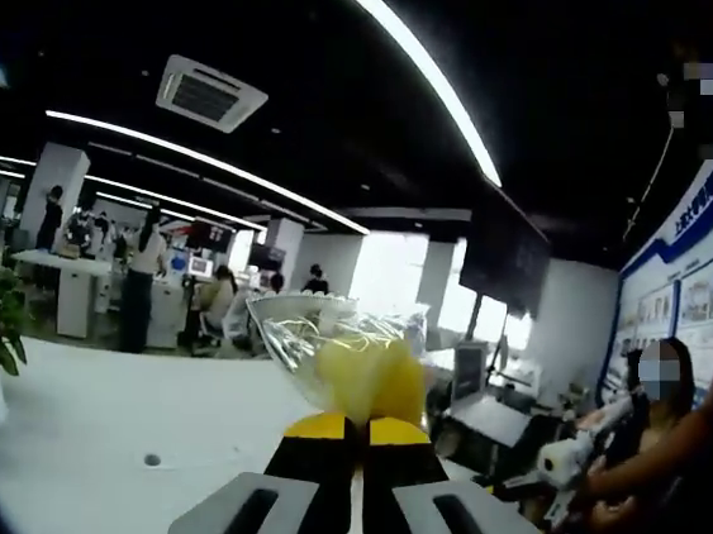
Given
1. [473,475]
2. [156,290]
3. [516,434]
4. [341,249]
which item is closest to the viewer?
[473,475]

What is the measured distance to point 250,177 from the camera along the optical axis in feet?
11.91

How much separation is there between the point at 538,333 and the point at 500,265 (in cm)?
348.7

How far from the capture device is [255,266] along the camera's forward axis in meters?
3.42

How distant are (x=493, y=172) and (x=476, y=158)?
0.24 m

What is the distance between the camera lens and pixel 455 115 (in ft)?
4.88

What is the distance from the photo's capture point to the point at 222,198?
5.50 meters

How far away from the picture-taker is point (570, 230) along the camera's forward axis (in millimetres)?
2528

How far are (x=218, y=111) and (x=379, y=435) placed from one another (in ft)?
8.77

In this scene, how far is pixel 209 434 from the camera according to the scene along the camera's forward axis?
0.48m

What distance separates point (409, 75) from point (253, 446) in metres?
2.34

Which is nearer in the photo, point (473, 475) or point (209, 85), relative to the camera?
point (473, 475)

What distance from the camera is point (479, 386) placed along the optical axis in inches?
34.38

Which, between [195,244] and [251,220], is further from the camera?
[251,220]

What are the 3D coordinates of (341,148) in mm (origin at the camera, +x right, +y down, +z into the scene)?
(-180, -1404, 2950)

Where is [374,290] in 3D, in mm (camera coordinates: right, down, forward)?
(349, 461, 5248)

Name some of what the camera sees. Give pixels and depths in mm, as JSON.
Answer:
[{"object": "bagged yellow silicone block", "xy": [355, 372], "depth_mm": 107}]

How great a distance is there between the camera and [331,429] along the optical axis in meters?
0.09
